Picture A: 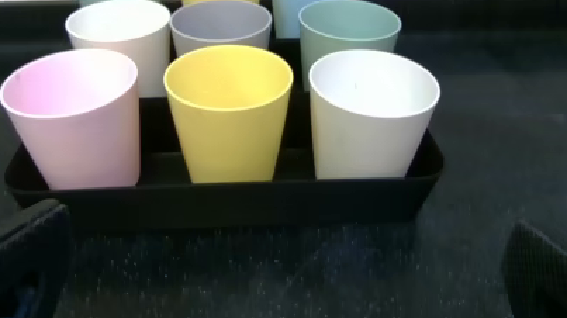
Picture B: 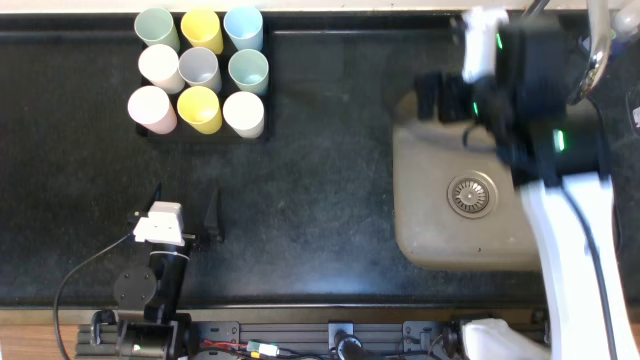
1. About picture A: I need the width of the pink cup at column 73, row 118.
Just about 6.9 centimetres.
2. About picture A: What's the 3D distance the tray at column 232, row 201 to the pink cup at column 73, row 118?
I'd say 9.9 centimetres.
